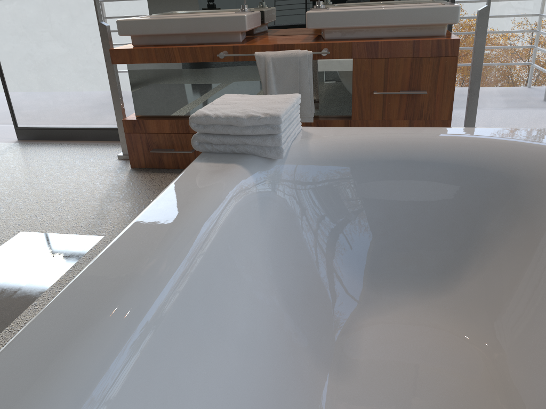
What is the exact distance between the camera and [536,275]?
1314mm

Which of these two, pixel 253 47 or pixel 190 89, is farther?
pixel 190 89

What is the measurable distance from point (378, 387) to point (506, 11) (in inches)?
183

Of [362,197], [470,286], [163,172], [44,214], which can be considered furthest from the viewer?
[163,172]

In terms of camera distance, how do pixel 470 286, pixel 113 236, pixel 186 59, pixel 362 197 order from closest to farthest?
pixel 470 286, pixel 362 197, pixel 113 236, pixel 186 59

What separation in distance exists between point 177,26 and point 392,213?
1.68m

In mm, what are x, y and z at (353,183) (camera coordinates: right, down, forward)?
(264, -53, 1548)

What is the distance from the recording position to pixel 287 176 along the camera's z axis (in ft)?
4.86

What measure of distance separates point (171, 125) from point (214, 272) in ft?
6.14

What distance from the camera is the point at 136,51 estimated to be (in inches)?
103

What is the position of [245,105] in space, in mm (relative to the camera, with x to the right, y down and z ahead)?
(-89, -306, 1537)

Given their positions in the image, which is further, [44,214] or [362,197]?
[44,214]

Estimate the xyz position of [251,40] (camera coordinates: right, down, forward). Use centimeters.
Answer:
(-12, -90, 267)

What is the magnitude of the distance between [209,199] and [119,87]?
2047mm

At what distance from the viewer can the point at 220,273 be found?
1.06 meters

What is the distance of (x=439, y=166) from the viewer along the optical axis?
1.50 m

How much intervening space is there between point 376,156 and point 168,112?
1.60 metres

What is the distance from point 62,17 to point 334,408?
569cm

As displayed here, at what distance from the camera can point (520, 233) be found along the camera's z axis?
4.55ft

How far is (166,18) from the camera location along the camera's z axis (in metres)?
2.56

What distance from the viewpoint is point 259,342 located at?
3.67ft

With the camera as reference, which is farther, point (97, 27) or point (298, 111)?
point (97, 27)

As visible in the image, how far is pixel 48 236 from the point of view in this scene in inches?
83.9
